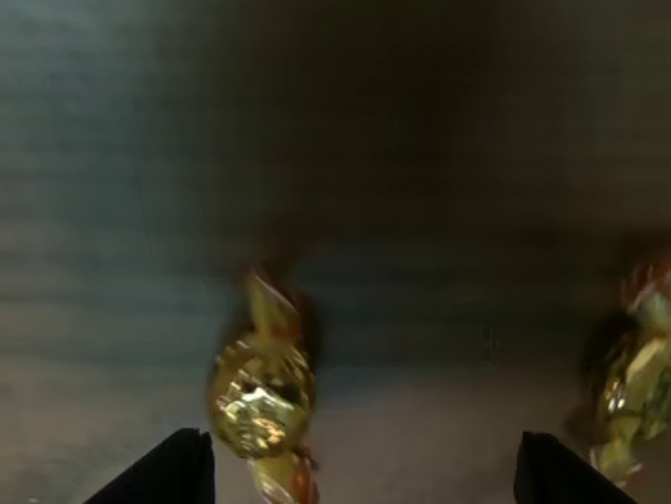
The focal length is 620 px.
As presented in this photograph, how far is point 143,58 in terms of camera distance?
0.104 meters

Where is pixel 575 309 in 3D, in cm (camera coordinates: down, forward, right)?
(1.2, 12.6, 5.0)

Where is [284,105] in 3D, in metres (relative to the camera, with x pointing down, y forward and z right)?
(-0.025, 0.108, -0.009)

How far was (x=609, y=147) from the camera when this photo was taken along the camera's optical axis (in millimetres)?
113

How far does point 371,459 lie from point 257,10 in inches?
3.77

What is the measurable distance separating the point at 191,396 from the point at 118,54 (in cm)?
6.8

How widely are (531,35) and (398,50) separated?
2.3 centimetres

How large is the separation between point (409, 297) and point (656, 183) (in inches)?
2.07

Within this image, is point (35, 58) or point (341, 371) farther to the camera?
point (341, 371)

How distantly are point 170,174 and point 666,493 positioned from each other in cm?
13.8

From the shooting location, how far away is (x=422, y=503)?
0.477ft

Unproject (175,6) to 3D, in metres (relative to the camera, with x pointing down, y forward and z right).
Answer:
(-0.039, 0.101, -0.025)

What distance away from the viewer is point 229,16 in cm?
10.2

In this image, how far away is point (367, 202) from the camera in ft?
0.378

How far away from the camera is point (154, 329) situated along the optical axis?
12.4cm

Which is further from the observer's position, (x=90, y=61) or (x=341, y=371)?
(x=341, y=371)

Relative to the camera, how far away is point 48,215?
0.374ft

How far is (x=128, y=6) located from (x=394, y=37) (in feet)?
0.142

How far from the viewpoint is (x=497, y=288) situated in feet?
0.405

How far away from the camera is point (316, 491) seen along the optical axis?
0.142 meters

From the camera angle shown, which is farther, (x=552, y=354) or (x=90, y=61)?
(x=552, y=354)
